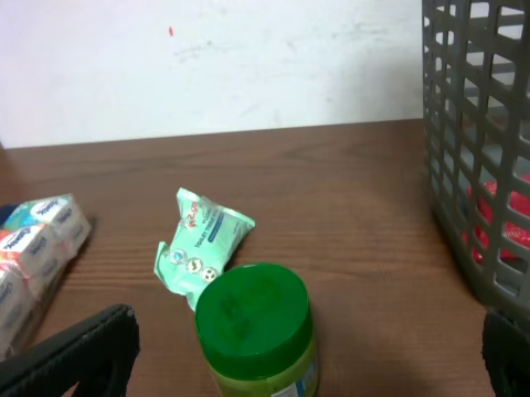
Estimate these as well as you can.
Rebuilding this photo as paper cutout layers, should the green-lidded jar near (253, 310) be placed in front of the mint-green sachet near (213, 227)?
yes

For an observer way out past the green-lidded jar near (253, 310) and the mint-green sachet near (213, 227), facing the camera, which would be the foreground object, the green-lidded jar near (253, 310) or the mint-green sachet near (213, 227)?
the mint-green sachet

